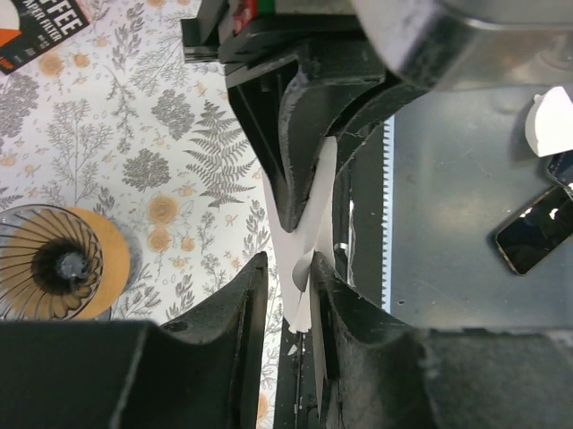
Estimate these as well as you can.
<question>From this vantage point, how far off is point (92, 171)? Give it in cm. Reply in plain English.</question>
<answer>From the lens, point (92, 171) is about 47 cm away.</answer>
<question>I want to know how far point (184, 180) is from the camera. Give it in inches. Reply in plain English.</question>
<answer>The camera sees point (184, 180) at a depth of 19 in.</answer>
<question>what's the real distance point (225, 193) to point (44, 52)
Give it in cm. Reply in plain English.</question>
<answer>A string stretched from point (225, 193) to point (44, 52) would measure 31 cm.</answer>
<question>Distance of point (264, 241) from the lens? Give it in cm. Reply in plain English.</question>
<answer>Point (264, 241) is at a depth of 50 cm.</answer>
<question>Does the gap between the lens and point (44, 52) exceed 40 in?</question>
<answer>No</answer>
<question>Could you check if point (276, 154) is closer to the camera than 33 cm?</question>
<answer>Yes</answer>
